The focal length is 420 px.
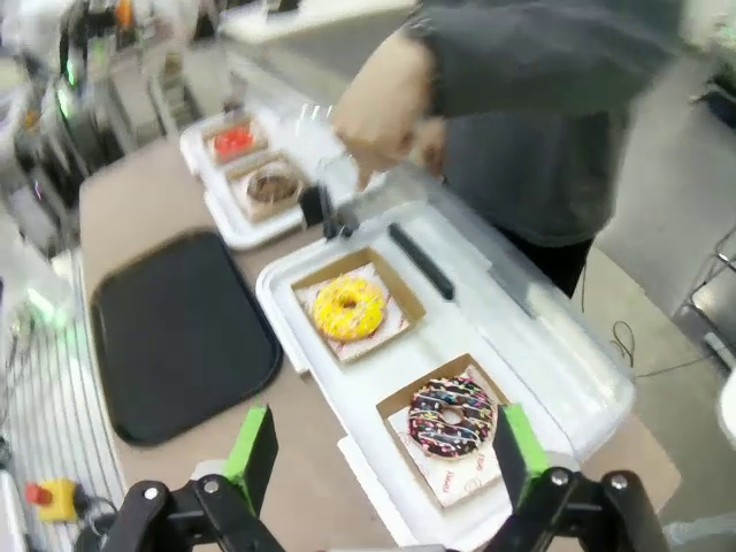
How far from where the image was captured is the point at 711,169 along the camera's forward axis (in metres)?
1.865

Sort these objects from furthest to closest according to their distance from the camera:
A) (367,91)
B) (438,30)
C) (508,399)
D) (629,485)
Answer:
(508,399) > (367,91) > (438,30) > (629,485)

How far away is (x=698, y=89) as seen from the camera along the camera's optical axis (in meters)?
2.529

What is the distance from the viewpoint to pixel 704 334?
1.247 meters

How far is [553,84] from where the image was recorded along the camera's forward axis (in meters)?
0.302

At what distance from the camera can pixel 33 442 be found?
0.586 m

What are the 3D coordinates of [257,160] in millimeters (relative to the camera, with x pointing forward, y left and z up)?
(756, 215, 239)

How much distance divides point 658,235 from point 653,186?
14.99 inches

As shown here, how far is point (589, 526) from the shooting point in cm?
8.9

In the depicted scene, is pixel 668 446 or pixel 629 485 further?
pixel 668 446

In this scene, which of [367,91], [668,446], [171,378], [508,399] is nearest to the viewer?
[367,91]

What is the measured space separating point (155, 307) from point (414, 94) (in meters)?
0.498

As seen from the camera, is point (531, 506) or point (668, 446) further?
point (668, 446)

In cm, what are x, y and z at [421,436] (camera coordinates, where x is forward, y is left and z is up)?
(41.5, -5.5, -16.0)

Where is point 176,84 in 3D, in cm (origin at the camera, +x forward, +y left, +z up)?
(212.6, 116.3, 121.0)

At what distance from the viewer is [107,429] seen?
61.0 cm

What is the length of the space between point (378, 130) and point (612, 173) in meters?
0.384

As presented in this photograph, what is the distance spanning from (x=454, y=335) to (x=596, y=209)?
0.971 ft

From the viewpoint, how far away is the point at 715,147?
6.570ft

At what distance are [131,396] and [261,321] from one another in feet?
0.723

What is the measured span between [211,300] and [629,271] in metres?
1.592

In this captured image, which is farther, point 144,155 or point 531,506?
point 144,155

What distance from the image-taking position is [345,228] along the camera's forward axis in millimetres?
585
